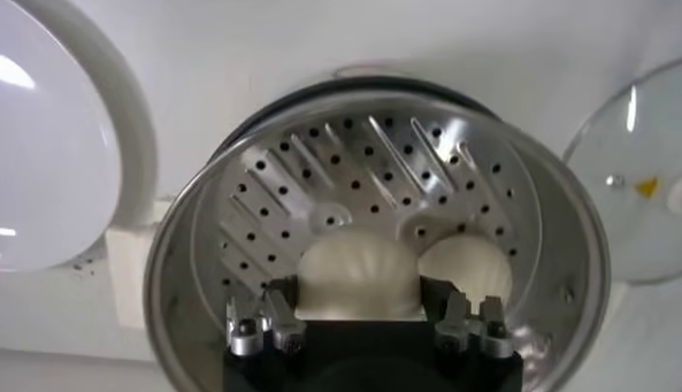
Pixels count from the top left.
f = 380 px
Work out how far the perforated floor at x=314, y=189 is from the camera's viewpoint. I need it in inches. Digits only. 11.1
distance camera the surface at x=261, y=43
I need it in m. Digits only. 0.374
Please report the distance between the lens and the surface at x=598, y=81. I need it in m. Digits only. 0.402
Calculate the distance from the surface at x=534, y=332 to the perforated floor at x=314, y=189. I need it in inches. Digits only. 8.3
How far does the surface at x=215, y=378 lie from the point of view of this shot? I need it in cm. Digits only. 28.5
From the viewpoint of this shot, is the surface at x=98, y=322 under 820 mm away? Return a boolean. true
